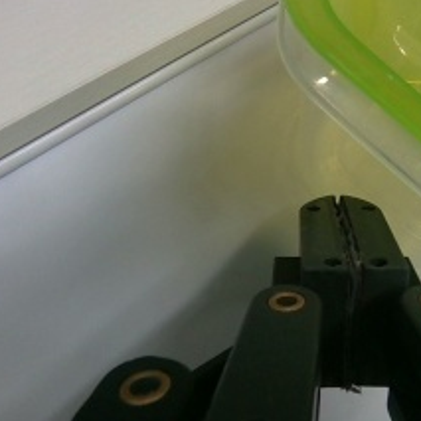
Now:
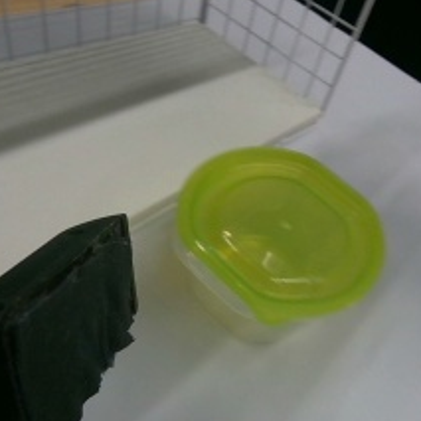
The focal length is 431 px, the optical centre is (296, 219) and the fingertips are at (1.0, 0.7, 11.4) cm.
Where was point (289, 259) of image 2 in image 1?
out of view
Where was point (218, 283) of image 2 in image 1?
[396, 141]
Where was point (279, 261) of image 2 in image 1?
out of view
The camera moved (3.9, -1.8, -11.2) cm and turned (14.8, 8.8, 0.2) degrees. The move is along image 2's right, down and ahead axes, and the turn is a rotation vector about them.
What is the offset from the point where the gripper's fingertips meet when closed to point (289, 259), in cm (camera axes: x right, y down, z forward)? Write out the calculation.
In image 1: out of view, so can't triangulate
Depth ≈ 20.3 cm
Right of the camera = (x - centre x) · depth / focal length = (289 - 296) · 20.3 / 431 = -0.3 cm
Down from the camera = (y - centre y) · depth / focal length = (259 - 219) · 20.3 / 431 = 1.9 cm
From the fingertips = (right, down, depth) - fingertips = (-0.3, 1.9, 20.3) - (1.0, 0.7, 11.4) = (-1.3, 1.2, 8.9) cm
Between the fingers? no
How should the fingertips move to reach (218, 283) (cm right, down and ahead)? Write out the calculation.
In image 1: (396, 141)
Lens distortion: small
Corrected for the turn = (396, 141) rotated by (-14.8, -8.8, -0.2) degrees = (327, 254)
Shift in x = 327 - 218 = 109 px
Pixels from centre = 327 - 296 = 31 px
Depth = (focal length · move right - pixels from centre · move ahead) / shift = (431 · 3.9 - 31 · (-11.2)) / 109 = (1680.9 - (-347.2)) / 109 = 2028.1 / 109 = 18.6 cm
Right of the camera = (x - centre x) · depth / focal length = (218 - 296) · 18.6 / 431 = -3.4 cm
Down from the camera = (y - centre y) · depth / focal length = (283 - 219) · 18.6 / 431 = 2.8 cm
From the fingertips = (right, down, depth) - fingertips = (-3.4, 2.8, 18.6) - (1.0, 0.7, 11.4) = (-4.4, 2.1, 7.2) cm
Between the fingers? no
